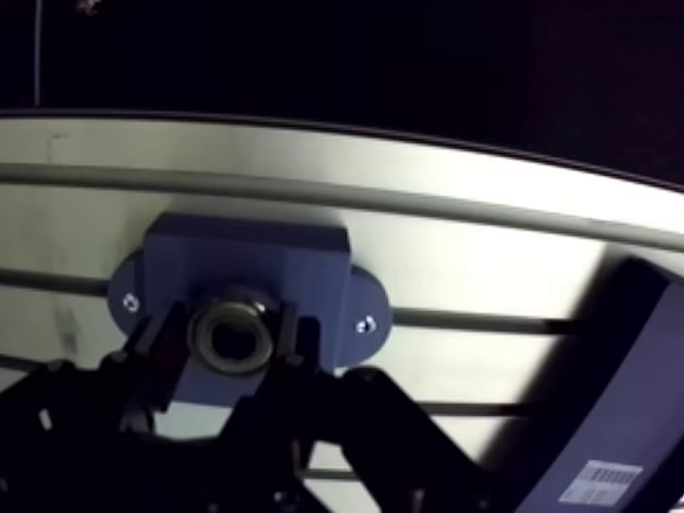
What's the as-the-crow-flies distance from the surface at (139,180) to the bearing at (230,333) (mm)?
76 mm.
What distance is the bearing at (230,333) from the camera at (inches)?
6.9 in.
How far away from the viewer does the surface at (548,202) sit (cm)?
20.6 cm.
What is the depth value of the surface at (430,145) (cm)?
19.6 cm.
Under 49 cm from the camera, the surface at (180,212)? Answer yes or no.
Yes.
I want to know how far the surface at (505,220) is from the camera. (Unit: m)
0.214 m.
